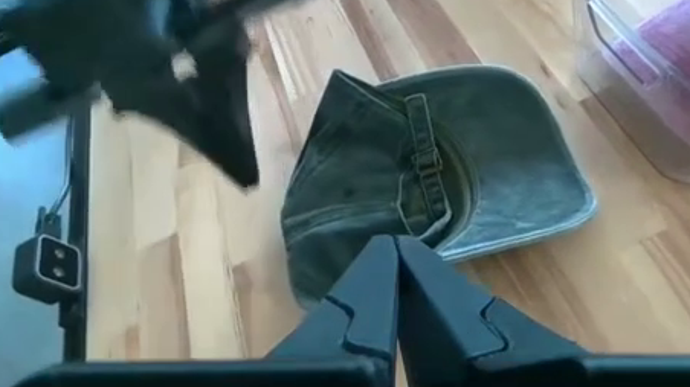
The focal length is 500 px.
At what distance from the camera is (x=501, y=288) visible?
334mm

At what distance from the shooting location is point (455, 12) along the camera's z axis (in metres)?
0.473

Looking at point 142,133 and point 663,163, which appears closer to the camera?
point 663,163

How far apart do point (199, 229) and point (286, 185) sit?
87mm

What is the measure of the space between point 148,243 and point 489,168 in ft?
0.992

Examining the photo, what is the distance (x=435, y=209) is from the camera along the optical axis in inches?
14.31

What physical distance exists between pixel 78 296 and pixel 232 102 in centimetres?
28.4

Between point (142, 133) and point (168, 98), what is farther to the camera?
point (142, 133)

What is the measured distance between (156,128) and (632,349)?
0.465 m

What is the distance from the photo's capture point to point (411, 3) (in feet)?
1.636

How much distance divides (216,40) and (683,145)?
28.7cm

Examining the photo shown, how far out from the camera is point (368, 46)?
1.599ft

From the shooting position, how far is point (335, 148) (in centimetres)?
39.3

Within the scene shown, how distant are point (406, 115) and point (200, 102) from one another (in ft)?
0.592

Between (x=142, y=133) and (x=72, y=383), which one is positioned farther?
(x=142, y=133)

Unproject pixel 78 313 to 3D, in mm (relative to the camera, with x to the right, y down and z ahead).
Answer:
(-229, 103, 433)

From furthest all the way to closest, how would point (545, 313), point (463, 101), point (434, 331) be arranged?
point (463, 101) > point (545, 313) > point (434, 331)

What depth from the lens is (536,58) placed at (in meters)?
0.417

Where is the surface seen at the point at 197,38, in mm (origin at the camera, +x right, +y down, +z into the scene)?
(-70, -74, 234)

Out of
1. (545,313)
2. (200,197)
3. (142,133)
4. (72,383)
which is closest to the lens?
(72,383)

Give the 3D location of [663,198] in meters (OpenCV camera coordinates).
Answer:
(0.215, 0.004, 0.328)

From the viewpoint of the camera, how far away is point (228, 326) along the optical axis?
384 mm

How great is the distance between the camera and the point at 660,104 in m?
0.293
